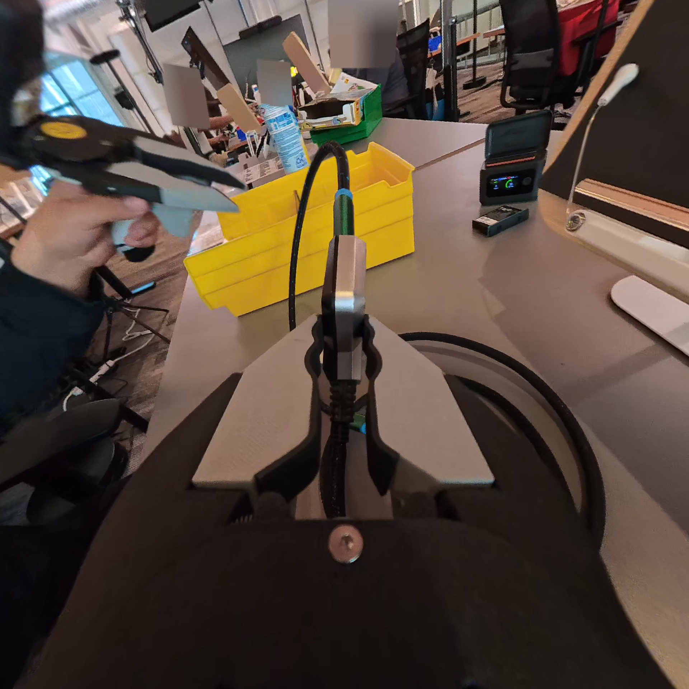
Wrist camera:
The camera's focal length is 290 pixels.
Of the lit screen at (510, 179) and the bottle at (285, 137), the more distant from the viewpoint is the bottle.
Of the green plug at (343, 214) and the black box at (499, 221), the more distant from the viewpoint is the black box.
Of the silver HDMI switch at (345, 283) and the yellow bin at (261, 276), the more distant from the viewpoint is the yellow bin.
Of the surface at (83, 535) and the green bin at (371, 115), the more distant from the viewpoint is the green bin at (371, 115).
